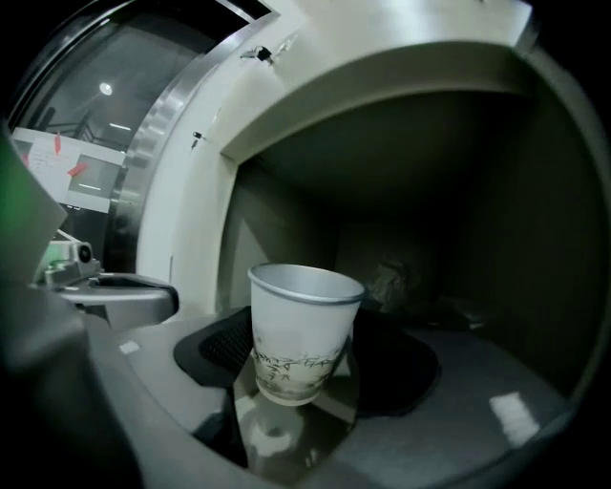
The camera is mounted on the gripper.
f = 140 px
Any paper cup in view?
yes

